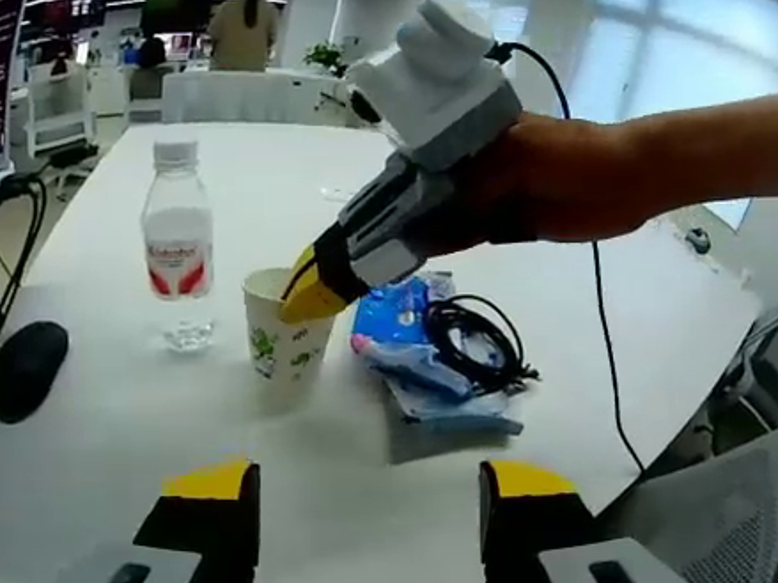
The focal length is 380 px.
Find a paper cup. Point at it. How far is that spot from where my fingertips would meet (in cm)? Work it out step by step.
Where the fingertips would meet: at (363, 446), depth ≈ 12.4 cm
Paper cup: at (286, 349), depth ≈ 24.6 cm
Forward = object depth − fingertip depth = 24.6 − 12.4 = 12.2 cm
Right of the fingertips ≈ -5.5 cm
Down from the fingertips ≈ -1.8 cm
Straight-line distance = √(forward² + right² + down²) = √(12.2² + (-5.5)² + (-1.8)²) = 13.5 cm
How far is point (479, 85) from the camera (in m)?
0.143
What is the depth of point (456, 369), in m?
0.308
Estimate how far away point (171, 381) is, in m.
0.262
